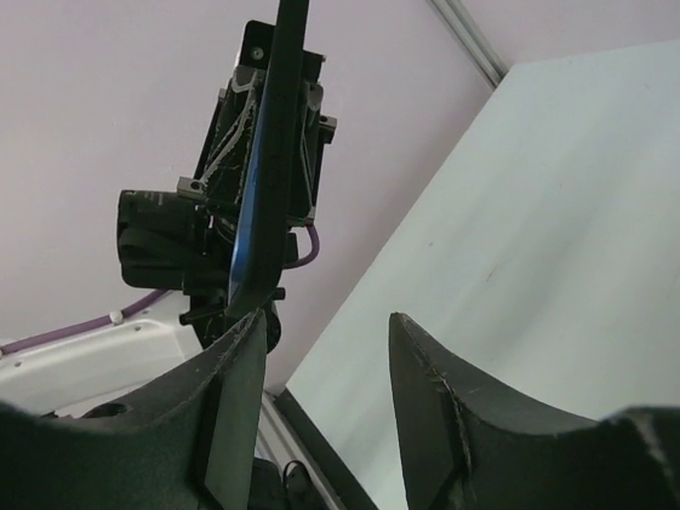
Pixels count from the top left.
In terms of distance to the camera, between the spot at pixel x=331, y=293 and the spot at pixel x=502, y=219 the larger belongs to the spot at pixel x=331, y=293.
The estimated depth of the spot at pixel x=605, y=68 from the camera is 67.6 cm.
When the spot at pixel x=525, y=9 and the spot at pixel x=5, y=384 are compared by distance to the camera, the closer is the spot at pixel x=5, y=384.
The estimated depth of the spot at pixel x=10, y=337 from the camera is 65.0 cm.
